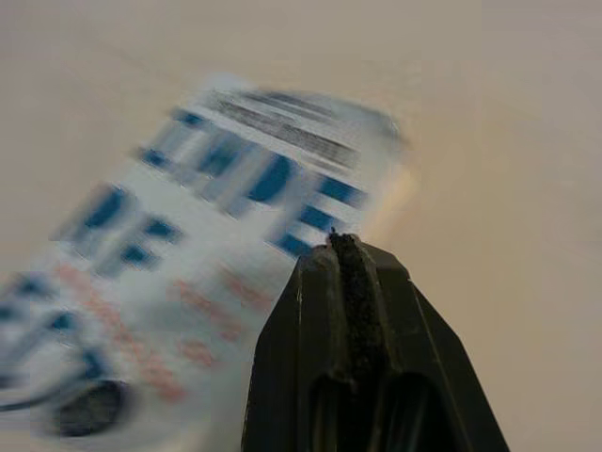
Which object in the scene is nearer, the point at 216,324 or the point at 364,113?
the point at 216,324

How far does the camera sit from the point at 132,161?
0.20 m

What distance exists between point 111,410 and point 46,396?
2.8 centimetres

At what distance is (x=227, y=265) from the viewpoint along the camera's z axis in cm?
16.3

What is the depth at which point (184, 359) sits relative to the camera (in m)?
0.14

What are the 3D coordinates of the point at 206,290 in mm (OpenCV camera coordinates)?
(-40, 29, 158)

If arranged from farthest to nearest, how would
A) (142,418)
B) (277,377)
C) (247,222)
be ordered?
1. (247,222)
2. (142,418)
3. (277,377)

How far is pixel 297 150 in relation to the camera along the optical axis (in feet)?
0.63

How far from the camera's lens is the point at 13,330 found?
161mm

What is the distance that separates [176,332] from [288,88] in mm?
143

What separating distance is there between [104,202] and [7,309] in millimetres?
63

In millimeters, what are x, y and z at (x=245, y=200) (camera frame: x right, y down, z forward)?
(-26, -11, 179)

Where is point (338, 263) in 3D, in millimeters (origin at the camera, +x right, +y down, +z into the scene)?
(8, 9, 81)

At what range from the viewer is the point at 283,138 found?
197mm

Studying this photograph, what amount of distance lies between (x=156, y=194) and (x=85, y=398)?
0.10 metres

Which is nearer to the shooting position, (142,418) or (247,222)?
(142,418)

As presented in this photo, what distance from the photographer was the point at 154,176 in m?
0.20

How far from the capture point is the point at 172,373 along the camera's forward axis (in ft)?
0.47

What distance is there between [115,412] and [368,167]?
0.489 ft

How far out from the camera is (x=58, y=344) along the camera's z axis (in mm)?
155

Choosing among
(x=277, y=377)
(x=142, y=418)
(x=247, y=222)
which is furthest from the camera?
(x=247, y=222)

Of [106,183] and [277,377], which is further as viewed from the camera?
[106,183]

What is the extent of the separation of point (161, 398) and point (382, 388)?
0.11 meters
